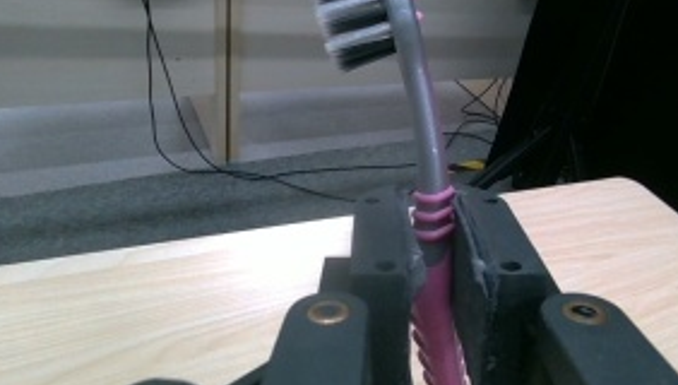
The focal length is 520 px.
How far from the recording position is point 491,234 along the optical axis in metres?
0.085

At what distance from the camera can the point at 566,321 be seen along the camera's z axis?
2.64 inches

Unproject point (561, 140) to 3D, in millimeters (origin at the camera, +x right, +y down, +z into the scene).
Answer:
(628, -146, 1429)

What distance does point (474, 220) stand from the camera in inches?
3.53

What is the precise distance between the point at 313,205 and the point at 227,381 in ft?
3.992

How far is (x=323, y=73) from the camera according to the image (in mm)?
1604

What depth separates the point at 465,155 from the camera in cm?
195.5

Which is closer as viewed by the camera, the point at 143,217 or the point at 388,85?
the point at 143,217

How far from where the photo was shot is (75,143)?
156.9 centimetres

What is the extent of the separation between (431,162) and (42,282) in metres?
0.391

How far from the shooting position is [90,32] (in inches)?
50.11

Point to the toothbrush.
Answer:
[421,150]

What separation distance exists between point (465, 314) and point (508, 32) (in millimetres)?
1863

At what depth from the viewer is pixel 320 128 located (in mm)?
1805

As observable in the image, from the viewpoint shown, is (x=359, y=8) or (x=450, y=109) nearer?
(x=359, y=8)

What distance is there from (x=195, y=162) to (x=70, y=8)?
53.7cm

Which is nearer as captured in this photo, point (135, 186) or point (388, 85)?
point (135, 186)

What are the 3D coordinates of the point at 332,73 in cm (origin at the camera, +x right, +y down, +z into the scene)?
(-1.5, -36.6, 161.6)
